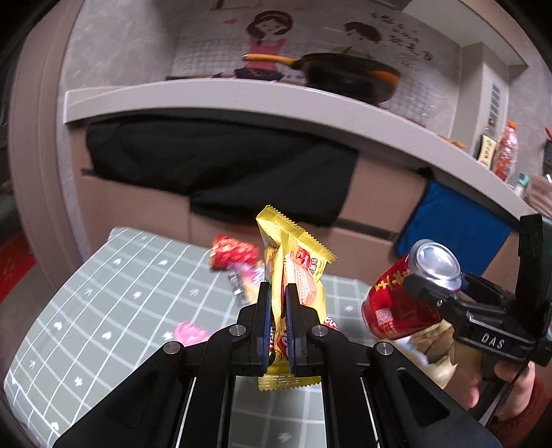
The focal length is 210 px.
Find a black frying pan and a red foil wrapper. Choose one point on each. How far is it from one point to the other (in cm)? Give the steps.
Black frying pan: pixel (371, 81), depth ≈ 40.2 cm
Red foil wrapper: pixel (227, 251), depth ≈ 37.3 cm
Offset in the image plane ≈ 53.7 cm
Depth offset = 40.2 − 37.3 = 2.9 cm
Distance = √(offset in the image plane² + depth offset²) = √(53.7² + 2.9²) = 53.8 cm
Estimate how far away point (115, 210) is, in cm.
46.9
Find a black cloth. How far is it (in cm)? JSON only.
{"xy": [233, 168], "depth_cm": 35.5}
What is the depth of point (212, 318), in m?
0.306
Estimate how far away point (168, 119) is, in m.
0.332
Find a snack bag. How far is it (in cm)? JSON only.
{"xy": [296, 258], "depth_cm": 14.5}
